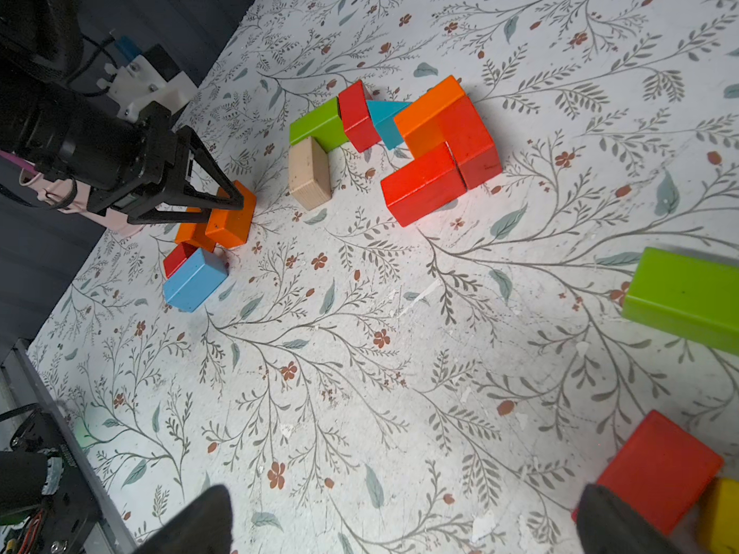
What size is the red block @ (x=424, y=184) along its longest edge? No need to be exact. around 0.06m
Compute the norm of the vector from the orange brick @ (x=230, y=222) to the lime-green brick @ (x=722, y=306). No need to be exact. around 0.40m
